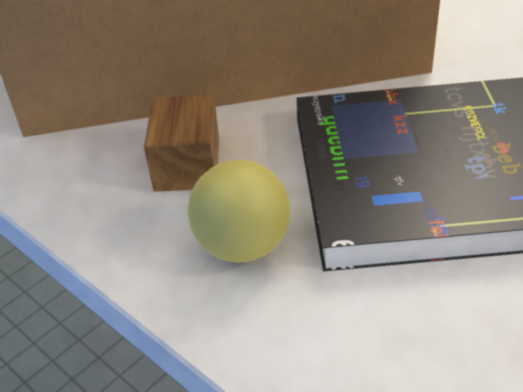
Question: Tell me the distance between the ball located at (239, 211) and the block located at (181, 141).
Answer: around 8 cm

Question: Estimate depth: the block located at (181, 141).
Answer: around 44 cm

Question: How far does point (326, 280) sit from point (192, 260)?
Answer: around 8 cm

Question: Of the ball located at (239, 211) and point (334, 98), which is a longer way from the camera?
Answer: point (334, 98)

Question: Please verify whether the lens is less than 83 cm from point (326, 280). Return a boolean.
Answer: true

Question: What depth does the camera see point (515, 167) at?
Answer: around 43 cm

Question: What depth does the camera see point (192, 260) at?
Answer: around 42 cm

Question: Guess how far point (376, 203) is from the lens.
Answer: around 42 cm

